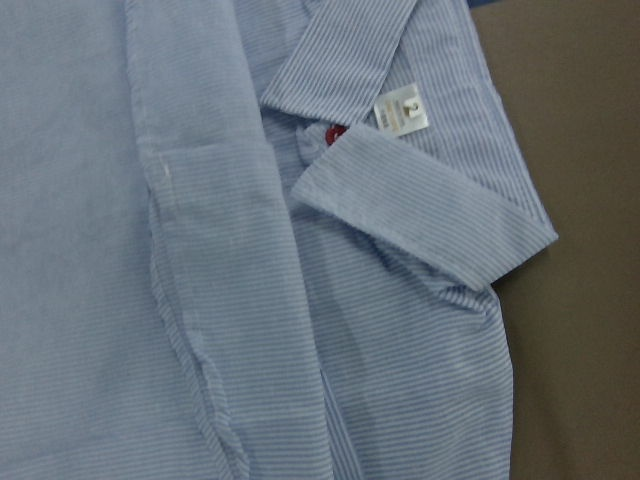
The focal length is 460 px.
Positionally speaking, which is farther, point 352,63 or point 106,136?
point 106,136

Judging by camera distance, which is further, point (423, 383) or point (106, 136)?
point (106, 136)

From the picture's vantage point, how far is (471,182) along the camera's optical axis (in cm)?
22.3

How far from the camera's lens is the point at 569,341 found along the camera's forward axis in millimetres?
212

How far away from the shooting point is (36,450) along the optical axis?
23.3cm

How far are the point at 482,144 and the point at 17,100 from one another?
26.7 centimetres

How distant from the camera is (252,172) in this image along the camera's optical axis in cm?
22.8

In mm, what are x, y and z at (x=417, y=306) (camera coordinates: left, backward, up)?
(-45, -217, -32)

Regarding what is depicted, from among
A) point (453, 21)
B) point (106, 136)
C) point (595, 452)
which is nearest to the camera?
point (595, 452)

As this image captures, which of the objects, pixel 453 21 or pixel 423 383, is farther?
pixel 453 21

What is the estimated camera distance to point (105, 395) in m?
0.23

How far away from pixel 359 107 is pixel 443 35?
0.06 meters

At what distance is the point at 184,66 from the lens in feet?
0.82

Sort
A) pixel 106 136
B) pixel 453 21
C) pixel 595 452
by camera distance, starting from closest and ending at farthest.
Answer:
pixel 595 452
pixel 453 21
pixel 106 136

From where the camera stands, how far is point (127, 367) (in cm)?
23.5

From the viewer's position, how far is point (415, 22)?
24.0cm

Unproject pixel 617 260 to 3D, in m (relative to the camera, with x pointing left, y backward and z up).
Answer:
(-0.138, -0.215, -0.010)

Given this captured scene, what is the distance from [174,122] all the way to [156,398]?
5.57 inches

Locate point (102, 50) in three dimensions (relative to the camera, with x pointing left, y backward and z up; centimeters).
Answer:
(12.9, -27.2, 11.1)

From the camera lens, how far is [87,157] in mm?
260

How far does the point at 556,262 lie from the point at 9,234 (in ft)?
0.95

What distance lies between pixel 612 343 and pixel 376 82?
16.6cm

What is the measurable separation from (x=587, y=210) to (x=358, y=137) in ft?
0.38
